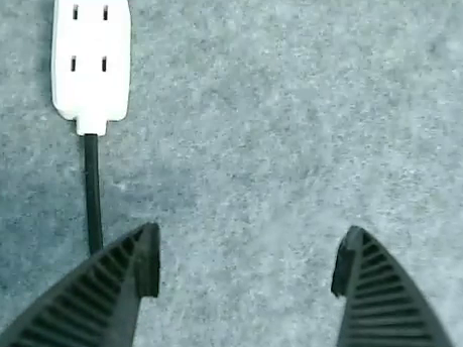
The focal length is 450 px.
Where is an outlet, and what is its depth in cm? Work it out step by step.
Pixel: (92, 62)
Edges: (51, 64), (129, 64)
Size in the image = 129 - 51 = 78 px
Physical size ≈ 3.0 cm
Distance = focal length * physical size / size in the image = 450 * 3.0 / 78 = 17.3 cm
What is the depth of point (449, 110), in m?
0.201
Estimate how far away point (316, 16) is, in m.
0.207
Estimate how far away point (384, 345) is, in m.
0.084
